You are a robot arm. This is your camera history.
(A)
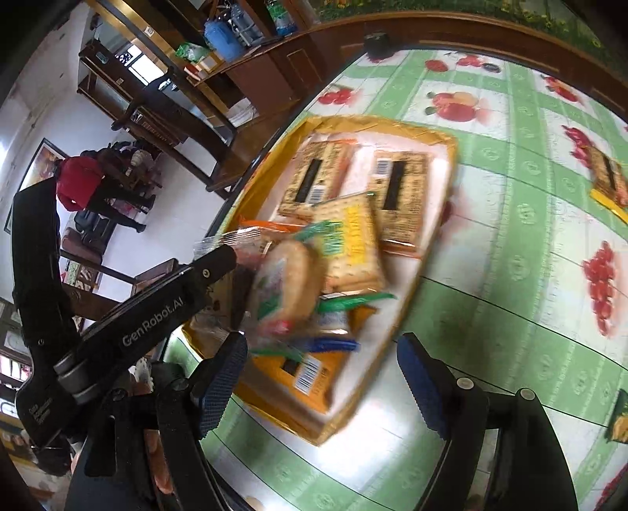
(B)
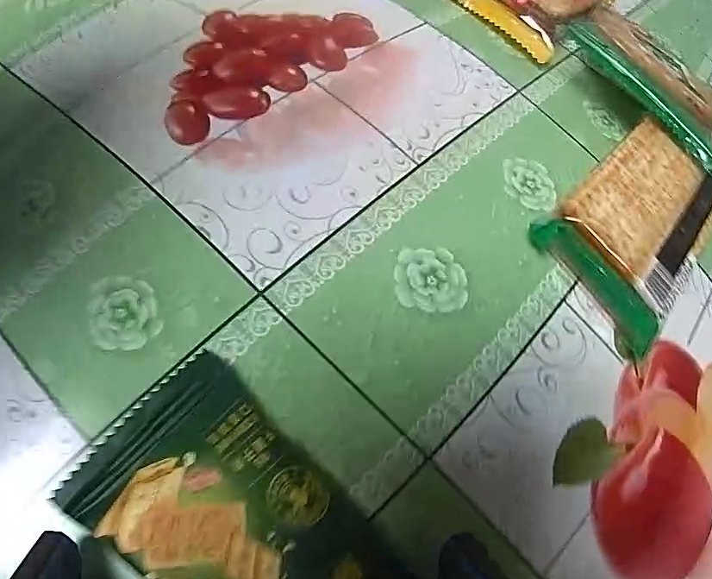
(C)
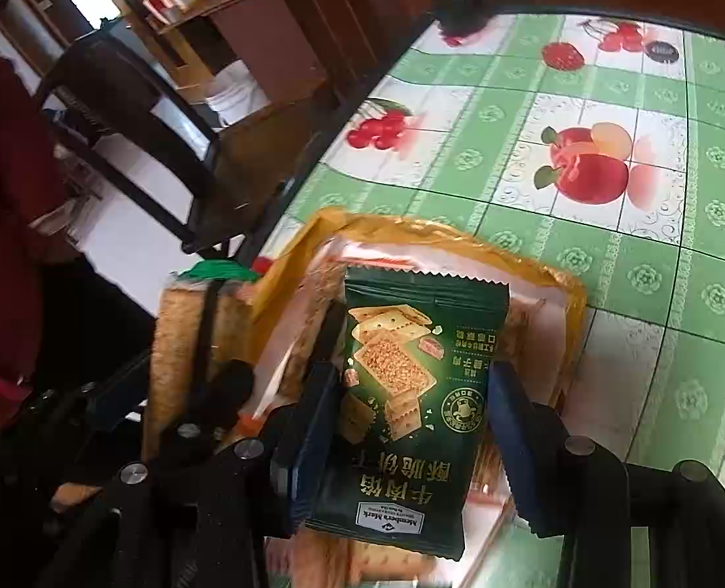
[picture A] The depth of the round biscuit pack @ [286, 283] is 15 centimeters.
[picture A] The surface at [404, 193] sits 20 centimeters from the camera.
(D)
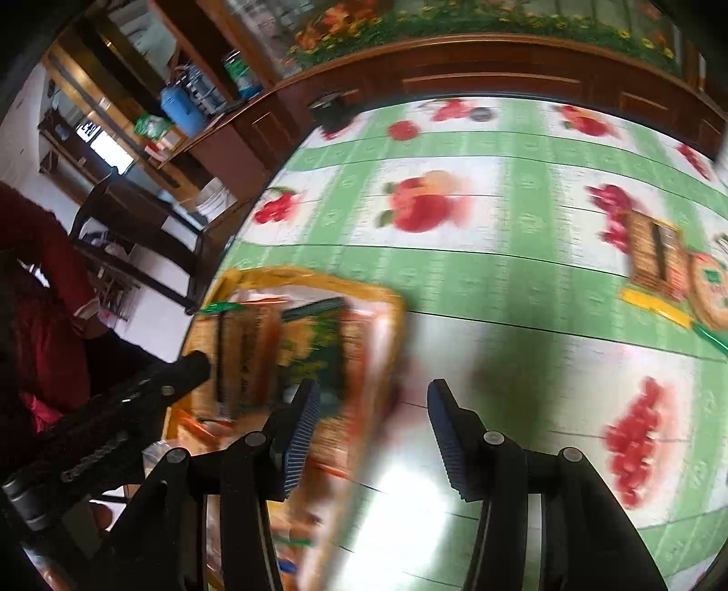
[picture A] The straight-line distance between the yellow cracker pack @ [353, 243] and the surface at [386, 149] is 14 centimeters.
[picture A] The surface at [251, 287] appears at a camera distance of 19 centimeters.
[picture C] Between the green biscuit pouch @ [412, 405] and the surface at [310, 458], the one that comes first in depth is the surface at [310, 458].
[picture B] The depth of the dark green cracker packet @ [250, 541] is 11 centimeters.
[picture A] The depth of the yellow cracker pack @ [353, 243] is 16 centimeters.
